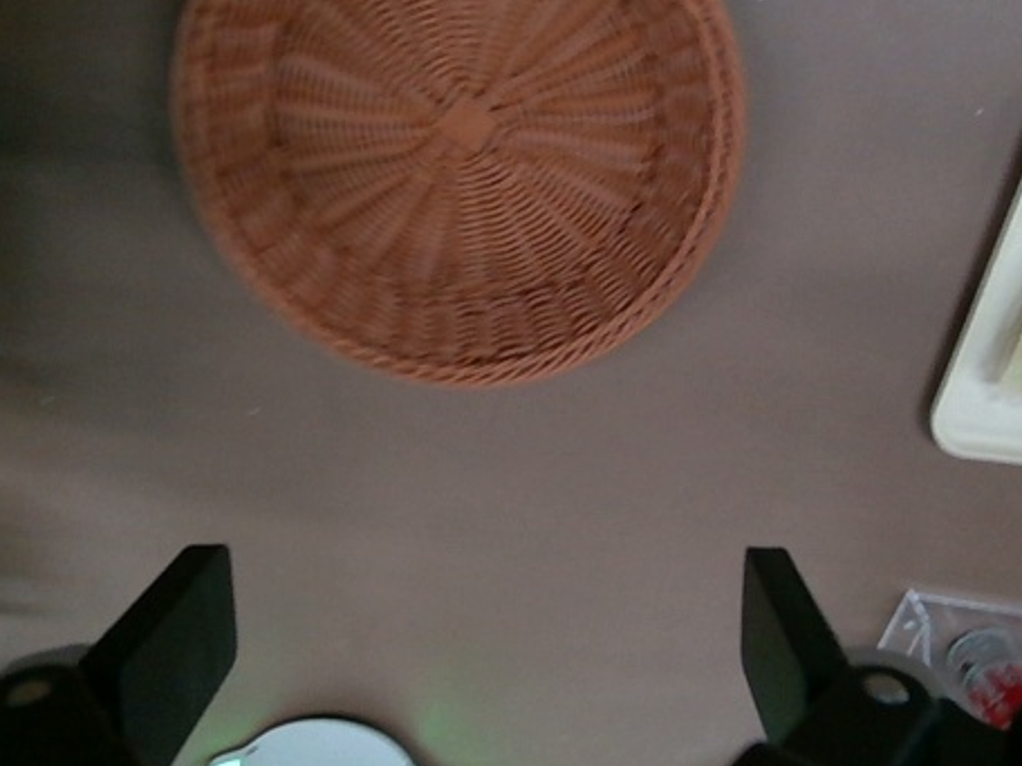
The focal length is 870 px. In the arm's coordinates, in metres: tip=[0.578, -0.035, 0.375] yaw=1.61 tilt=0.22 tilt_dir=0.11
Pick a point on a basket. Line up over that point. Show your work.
Basket: at (458, 104)
Where the gripper would land: (522, 138)
Error right in the image ≈ -0.035 m
Error up in the image ≈ 0.019 m
Image right, in the arm's axes = (cos(yaw), sin(yaw)) = (cos(1.61), sin(1.61)) = (-0.039, 0.999)
Image up, in the arm's axes = (-sin(yaw), cos(yaw)) = (-0.999, -0.039)
Move = error right · image right + error up · image up = -0.035 · (-0.039, 0.999) + 0.019 · (-0.999, -0.039) = (-0.018, -0.036) m
Goal = tip + move = (0.578, -0.035) + (-0.018, -0.036) = (0.560, -0.071) m
Length of the move = √((-0.018)² + (-0.036)²) = 0.040 m
Lined up already (within 0.02 m)? 0.040 ≥ 0.02, so no
